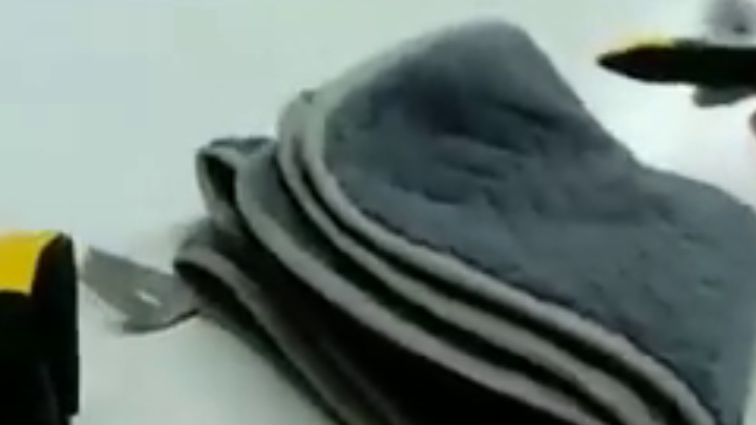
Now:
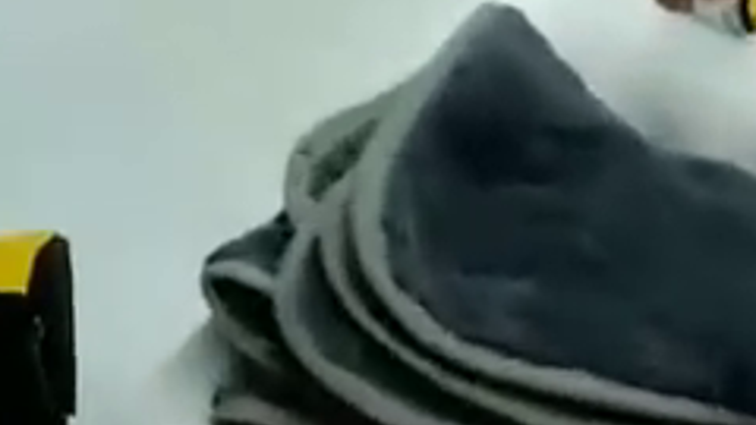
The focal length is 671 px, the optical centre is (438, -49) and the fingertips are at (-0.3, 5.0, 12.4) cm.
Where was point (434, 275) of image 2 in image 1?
[365, 176]
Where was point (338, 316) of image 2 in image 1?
[283, 190]
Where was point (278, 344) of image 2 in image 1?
[237, 212]
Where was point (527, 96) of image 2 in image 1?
[492, 77]
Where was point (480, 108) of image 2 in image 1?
[444, 76]
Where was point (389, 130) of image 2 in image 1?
[361, 74]
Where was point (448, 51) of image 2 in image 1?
[436, 33]
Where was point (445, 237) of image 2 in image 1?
[390, 160]
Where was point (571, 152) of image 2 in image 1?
[526, 128]
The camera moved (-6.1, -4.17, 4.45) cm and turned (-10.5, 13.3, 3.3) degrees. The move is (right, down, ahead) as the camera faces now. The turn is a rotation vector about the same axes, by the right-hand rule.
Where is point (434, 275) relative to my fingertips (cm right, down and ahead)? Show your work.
Same point in image 1: (365, 176)
Lens distortion: noticeable, but triangulation still works here
Without the rotation = (365, 176) rotated by (10.5, -13.3, -3.3) degrees = (217, 61)
Parallax in x = 217 - 434 = -217 px
Pixels from centre = 217 - 438 = -221 px
Depth = (focal length * move right - pixels from centre * move ahead) / parallax = (671 * (-6.1) - (-221) * 4.45) / (-217) = (-4093.1 - (-983.45)) / (-217) = -3109.65 / (-217) = 14.3 cm
Right of the camera ≈ -0.1 cm
Down from the camera ≈ 7.5 cm
From the fingertips = (right, down, depth) - fingertips = (-0.1, 7.5, 14.3) - (-0.3, 5.0, 12.4) = (0.2, 2.5, 1.9) cm
Between the fingers? no
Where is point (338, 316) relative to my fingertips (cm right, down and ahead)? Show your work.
Same point in image 1: (283, 190)
Lens distortion: too large to triangulate
Depth by eye ≈ 13.0 cm
Right of the camera ≈ -2.2 cm
Down from the camera ≈ 8.0 cm
From the fingertips = (right, down, depth) - fingertips = (-2.2, 8.0, 13.0) - (-0.3, 5.0, 12.4) = (-1.9, 3.0, 0.6) cm
Between the fingers? no
